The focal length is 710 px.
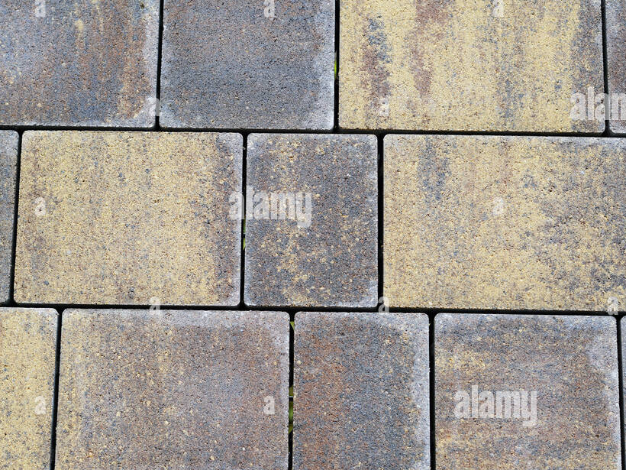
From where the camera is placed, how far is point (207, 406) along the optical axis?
2.17 m

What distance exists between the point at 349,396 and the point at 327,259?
1.42 feet

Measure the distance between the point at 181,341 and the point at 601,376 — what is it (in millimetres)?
1319

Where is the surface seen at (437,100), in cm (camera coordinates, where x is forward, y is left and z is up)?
(233, -40, 44)

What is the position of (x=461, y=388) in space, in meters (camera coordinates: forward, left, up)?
(2.23, -0.46, -0.48)

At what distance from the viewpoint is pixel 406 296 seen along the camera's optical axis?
7.39 ft

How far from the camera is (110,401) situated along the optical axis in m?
2.17

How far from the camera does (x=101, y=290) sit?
2196 mm

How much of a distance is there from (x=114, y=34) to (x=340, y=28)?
742mm

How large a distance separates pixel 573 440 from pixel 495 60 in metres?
1.23

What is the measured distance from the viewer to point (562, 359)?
2258 millimetres

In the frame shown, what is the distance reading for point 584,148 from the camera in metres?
2.34

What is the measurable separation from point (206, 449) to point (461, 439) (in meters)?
0.79

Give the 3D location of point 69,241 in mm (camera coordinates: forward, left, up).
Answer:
(2207, 776, -22)

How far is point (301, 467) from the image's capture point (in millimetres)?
2173

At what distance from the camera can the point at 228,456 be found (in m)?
2.16

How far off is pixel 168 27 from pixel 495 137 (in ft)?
3.71

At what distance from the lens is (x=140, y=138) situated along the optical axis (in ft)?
7.40
